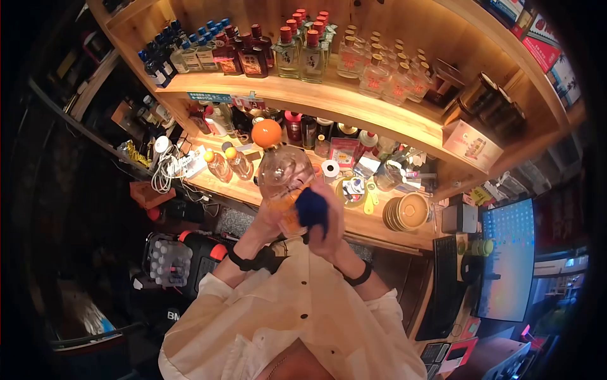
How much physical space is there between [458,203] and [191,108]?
1.274m

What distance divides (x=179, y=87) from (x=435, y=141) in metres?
0.818

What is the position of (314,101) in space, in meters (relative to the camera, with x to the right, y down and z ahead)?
(0.035, -0.222, 0.454)

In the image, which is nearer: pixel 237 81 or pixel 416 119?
pixel 416 119

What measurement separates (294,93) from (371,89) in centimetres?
20.3

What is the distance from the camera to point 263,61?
425 millimetres

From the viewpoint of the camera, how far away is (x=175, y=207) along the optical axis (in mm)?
1074

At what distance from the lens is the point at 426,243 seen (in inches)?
28.08

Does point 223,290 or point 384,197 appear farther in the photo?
point 384,197

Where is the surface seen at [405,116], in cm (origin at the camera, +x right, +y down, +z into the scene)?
(28.2, -19.6, 44.0)

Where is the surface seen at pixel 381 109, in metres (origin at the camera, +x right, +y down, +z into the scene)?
(0.208, -0.208, 0.442)

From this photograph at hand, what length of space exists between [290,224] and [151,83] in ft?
2.335

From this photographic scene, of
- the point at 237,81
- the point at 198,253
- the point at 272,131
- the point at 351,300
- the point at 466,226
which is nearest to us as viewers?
the point at 272,131

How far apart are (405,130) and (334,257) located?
35.5 cm

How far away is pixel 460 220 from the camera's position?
61.1 cm

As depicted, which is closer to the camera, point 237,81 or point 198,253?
point 237,81

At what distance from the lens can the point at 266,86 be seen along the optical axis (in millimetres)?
473

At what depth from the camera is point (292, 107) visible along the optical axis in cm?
46.9

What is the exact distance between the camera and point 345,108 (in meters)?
0.444

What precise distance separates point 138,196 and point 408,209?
1.535 meters

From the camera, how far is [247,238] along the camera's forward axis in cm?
36.0

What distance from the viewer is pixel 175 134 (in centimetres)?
84.8

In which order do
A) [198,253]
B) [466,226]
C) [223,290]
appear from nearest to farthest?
[223,290], [466,226], [198,253]
